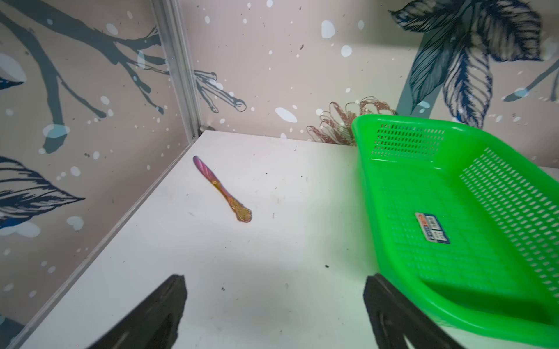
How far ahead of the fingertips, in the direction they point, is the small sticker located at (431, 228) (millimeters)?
about 186 mm
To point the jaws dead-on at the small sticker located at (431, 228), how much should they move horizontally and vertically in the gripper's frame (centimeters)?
right 25.8 cm / down 13.8 cm
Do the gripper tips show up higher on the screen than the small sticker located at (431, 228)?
no
